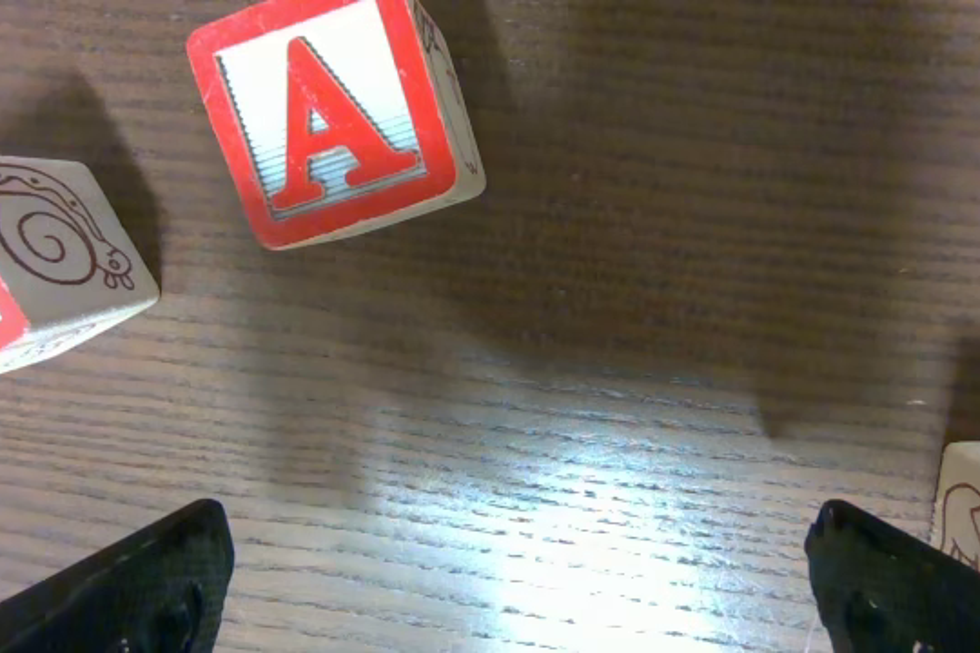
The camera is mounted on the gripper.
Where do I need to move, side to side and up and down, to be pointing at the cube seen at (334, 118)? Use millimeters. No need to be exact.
left by 23 / up by 63
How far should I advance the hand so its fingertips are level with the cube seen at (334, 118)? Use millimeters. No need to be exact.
10
